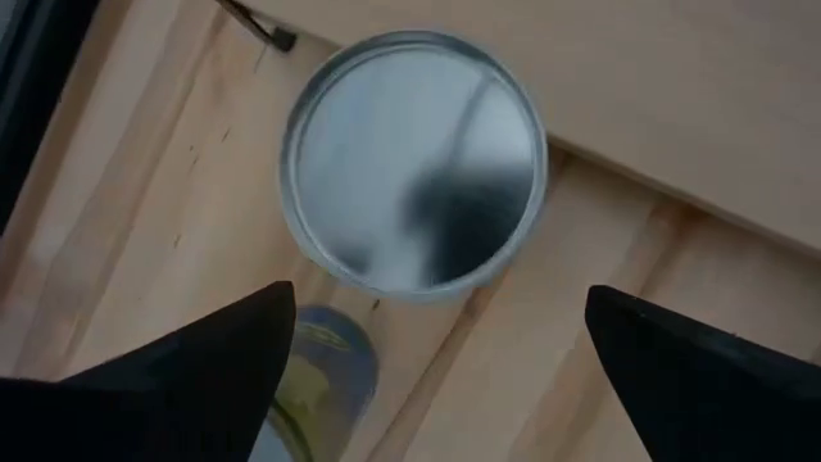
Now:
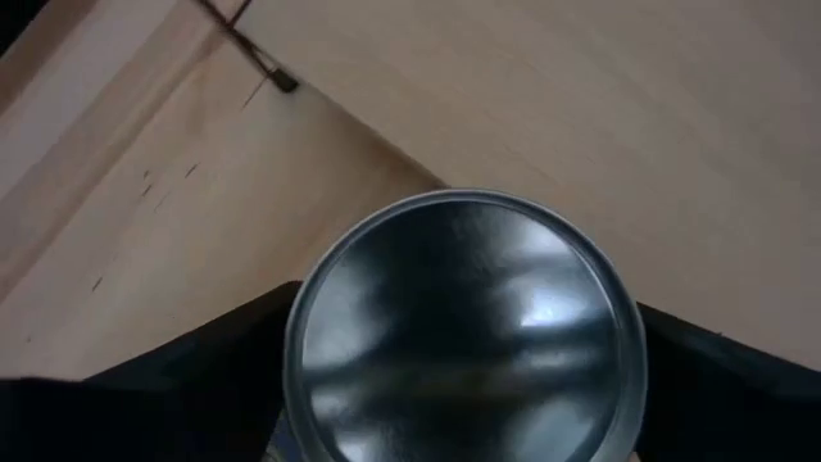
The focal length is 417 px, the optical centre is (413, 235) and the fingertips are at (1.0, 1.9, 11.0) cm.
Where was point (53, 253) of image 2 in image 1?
[139, 227]
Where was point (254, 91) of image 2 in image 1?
[260, 58]
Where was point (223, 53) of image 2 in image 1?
[230, 28]
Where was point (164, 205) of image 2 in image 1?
[211, 170]
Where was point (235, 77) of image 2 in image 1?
[242, 49]
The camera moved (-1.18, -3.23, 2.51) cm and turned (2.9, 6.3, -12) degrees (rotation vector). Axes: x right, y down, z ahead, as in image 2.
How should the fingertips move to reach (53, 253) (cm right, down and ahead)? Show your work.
In image 1: (139, 227)
Lens distortion: small
Without the rotation = (139, 227) rotated by (-2.9, -6.3, 12) degrees = (76, 182)
Shift in y = 182 - 253 = -71 px
Pixels from centre = 182 - 235 = -53 px
Depth = (focal length * move down - pixels from centre * move ahead) / shift = (417 * (-3.23) - (-53) * 2.51) / (-71) = (-1346.91 - (-133.03)) / (-71) = -1213.88 / (-71) = 17.1 cm
Right of the camera ~ -15.0 cm
Down from the camera ~ 0.8 cm
From the fingertips = (right, down, depth) - fingertips = (-15.0, 0.8, 17.1) - (1.0, 1.9, 11.0) = (-16.0, -1.1, 6.1) cm
Would closing now pinch that exact spot? no
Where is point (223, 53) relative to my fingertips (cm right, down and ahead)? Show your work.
In image 1: (230, 28)
Lens distortion: small
Without the rotation = (230, 28) rotated by (-2.9, -6.3, 12) degrees = (226, 5)
Shift in y = 5 - 53 = -48 px
Pixels from centre = 5 - 235 = -230 px
Depth = (focal length * move down - pixels from centre * move ahead) / shift = (417 * (-3.23) - (-230) * 2.51) / (-48) = (-1346.91 - (-577.3)) / (-48) = -769.61 / (-48) = 16.0 cm
Right of the camera = (x - centre x) * depth / focal length = (223 - 413) * 16.0 / 417 = -7.3 cm
Down from the camera = (y - centre y) * depth / focal length = (53 - 235) * 16.0 / 417 = -7.0 cm
From the fingertips = (right, down, depth) - fingertips = (-7.3, -7.0, 16.0) - (1.0, 1.9, 11.0) = (-8.3, -8.9, 5.0) cm
Would closing now pinch that exact spot? no
